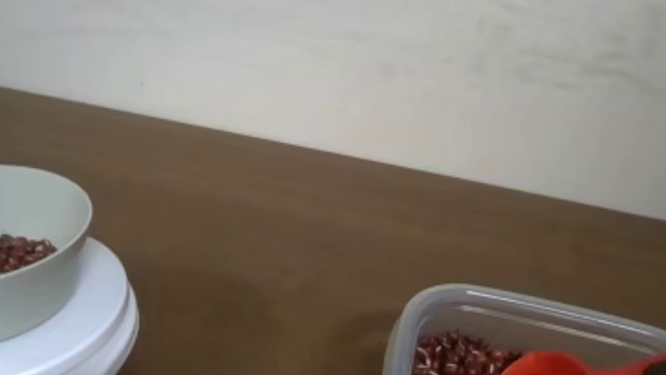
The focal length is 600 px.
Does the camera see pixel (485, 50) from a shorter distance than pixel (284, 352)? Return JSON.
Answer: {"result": false}
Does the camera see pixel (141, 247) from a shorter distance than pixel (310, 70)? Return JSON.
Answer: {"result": true}
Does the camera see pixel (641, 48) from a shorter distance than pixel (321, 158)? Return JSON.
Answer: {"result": true}
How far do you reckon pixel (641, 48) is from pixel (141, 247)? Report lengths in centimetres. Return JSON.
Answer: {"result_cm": 45.9}
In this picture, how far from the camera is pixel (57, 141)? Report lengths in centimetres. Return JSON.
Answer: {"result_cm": 58.6}
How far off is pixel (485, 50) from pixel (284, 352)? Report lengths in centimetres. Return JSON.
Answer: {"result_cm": 35.5}
